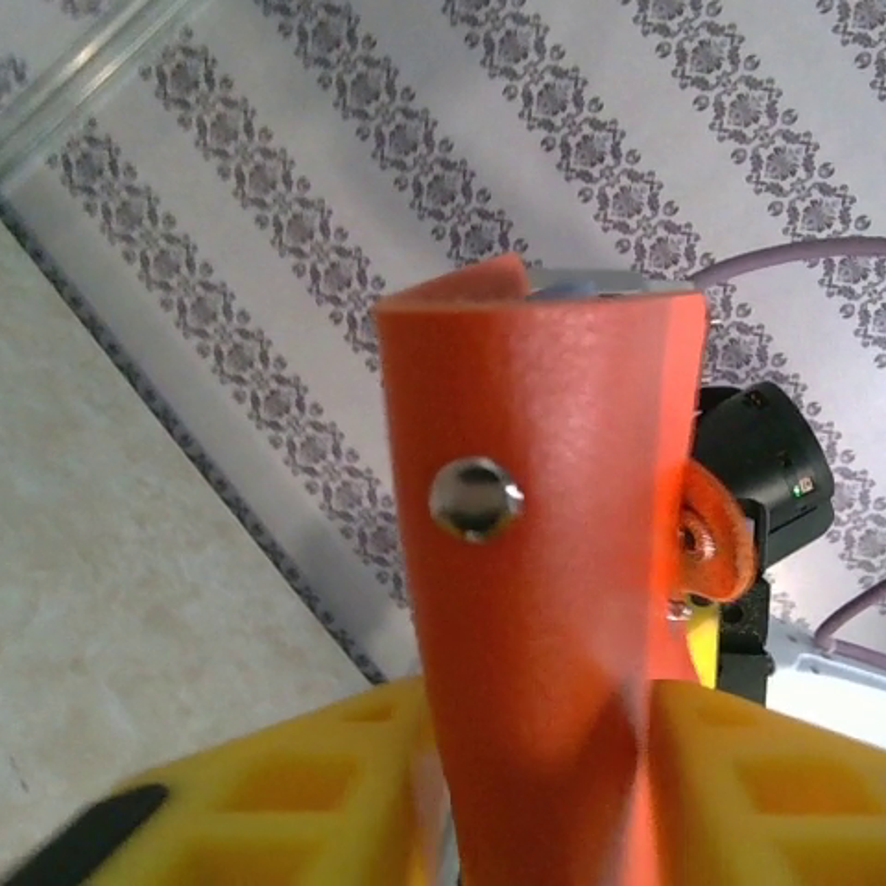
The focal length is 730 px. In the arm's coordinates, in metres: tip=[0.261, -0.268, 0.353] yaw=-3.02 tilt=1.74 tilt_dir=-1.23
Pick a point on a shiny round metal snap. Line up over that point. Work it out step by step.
Shiny round metal snap: at (477, 499)
Going straight down, the gripper lands: left of the image
Gap right in the image ≈ -0.031 m (measured in the arm's xy plane; from this camera angle, the point appears right of the landing spot)
Gap up in the image ≈ -0.021 m
Image right, in the arm's axes = (cos(yaw), sin(yaw)) = (cos(-3.02), sin(-3.02)) = (-0.993, -0.121)
Image up, in the arm's axes = (-sin(yaw), cos(yaw)) = (0.121, -0.993)
Move = gap right × image right + gap up × image up = -0.031 × (-0.993, -0.121) + (-0.021) × (0.121, -0.993) = (0.028, 0.025) m
Goal = tip + move = (0.261, -0.268) + (0.028, 0.025) = (0.289, -0.243) m
Distance to move = √(0.028² + 0.025²) = 0.038 m
Lined up before moving (within 0.02 m)? 0.038 ≥ 0.02, so no
